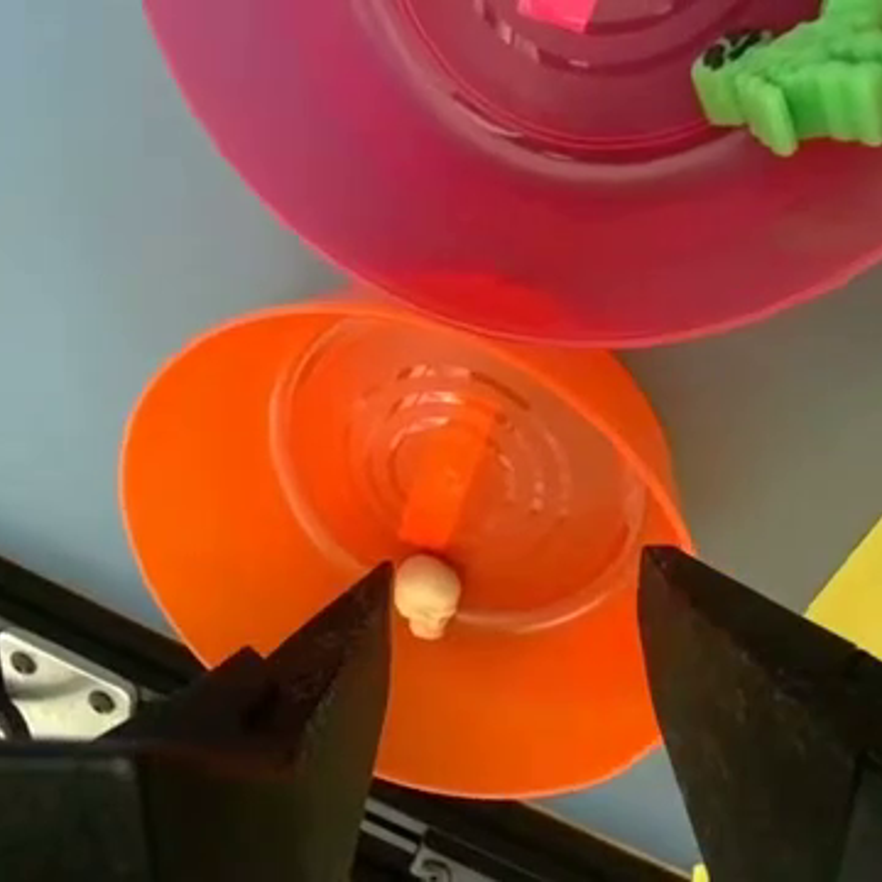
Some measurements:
planar TCP move to the pink bowl at 662,170 ... 3.0 centimeters right and 5.4 centimeters up
sideways move to the small cream trinket at 427,591 ... 0.9 centimeters left
approach-axis distance from the gripper tips to the green trinket at 809,69 ... 1.8 centimeters
gap fingertips the orange bowl at 395,530 ... 9.6 centimeters
